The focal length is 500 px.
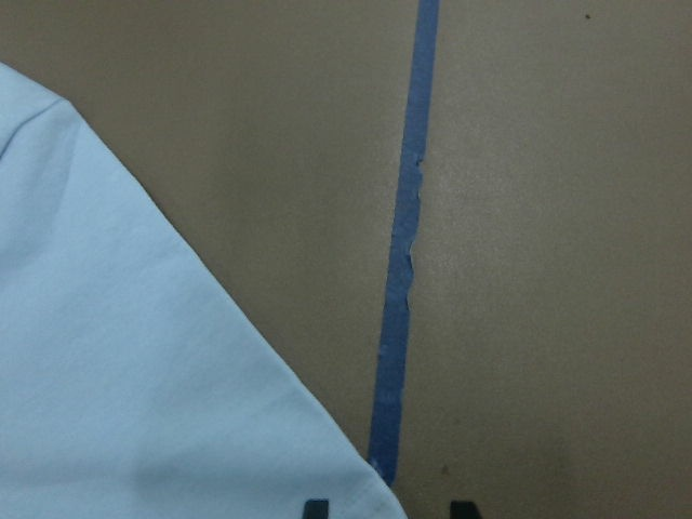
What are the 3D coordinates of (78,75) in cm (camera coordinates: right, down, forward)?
(-12.8, -8.7, 23.7)

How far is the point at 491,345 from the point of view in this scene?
0.590 ft

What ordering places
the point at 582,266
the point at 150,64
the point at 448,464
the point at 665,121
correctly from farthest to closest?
the point at 150,64 → the point at 665,121 → the point at 582,266 → the point at 448,464

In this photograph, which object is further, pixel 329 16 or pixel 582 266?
pixel 329 16

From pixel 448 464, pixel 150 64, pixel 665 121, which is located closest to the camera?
pixel 448 464

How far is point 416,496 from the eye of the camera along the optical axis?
0.532ft

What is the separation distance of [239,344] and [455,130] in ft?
0.416

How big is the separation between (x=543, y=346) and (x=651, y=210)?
2.91 inches

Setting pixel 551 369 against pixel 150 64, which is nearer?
pixel 551 369

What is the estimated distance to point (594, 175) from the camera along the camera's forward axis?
0.205m

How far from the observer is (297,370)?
0.589 feet

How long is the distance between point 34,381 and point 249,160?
0.385 feet

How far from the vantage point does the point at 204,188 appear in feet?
0.689

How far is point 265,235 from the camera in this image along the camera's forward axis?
0.201 m

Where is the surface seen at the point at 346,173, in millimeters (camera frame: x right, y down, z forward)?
(0, -35, 210)

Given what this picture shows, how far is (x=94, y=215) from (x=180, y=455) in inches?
4.10

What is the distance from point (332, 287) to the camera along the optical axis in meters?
0.191

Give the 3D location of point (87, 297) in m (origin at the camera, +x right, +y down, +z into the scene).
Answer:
(-0.101, 0.015, 0.193)

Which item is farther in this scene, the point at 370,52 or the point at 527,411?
the point at 370,52

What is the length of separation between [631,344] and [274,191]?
0.147 meters

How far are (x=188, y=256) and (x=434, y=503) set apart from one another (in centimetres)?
12.6

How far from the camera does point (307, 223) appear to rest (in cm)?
20.2

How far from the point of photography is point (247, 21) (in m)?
0.245
